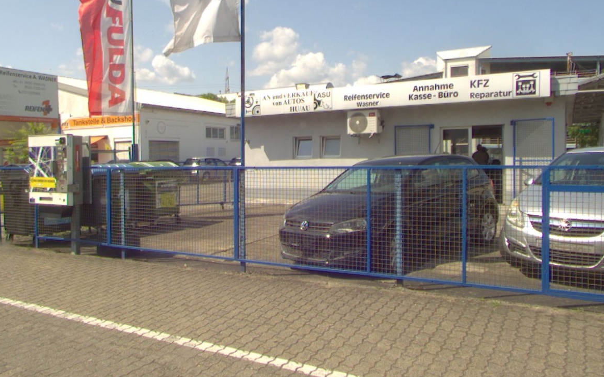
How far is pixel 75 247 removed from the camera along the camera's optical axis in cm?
789

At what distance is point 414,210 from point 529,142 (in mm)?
9405

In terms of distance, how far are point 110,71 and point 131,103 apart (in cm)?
91

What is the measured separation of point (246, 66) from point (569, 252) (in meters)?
4.02

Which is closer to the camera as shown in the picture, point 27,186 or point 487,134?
point 27,186

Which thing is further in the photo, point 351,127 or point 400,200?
point 351,127

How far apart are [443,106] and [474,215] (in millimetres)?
9821

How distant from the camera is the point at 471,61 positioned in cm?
7437

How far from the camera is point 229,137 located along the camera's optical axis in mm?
37384

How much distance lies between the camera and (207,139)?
3502 centimetres

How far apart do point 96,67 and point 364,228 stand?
9.23m

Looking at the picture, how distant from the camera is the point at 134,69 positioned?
12727mm

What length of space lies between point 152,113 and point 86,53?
61.1 feet

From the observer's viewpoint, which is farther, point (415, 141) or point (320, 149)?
point (320, 149)

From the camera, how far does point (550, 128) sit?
1318 cm

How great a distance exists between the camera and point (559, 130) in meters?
13.1

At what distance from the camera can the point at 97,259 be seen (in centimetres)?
713

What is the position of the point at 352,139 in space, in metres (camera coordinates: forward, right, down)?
(15.55, 1.49, -1.45)

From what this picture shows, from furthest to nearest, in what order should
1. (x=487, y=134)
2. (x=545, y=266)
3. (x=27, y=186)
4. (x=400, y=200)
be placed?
1. (x=487, y=134)
2. (x=27, y=186)
3. (x=545, y=266)
4. (x=400, y=200)

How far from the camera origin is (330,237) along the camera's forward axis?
5.97 meters

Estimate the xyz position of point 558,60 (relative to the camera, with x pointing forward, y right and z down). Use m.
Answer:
(70.16, 33.78, -16.43)

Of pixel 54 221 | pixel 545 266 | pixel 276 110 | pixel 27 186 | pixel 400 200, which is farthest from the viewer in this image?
pixel 276 110

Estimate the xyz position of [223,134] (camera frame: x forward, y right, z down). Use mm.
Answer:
(36931, -5795, -3806)
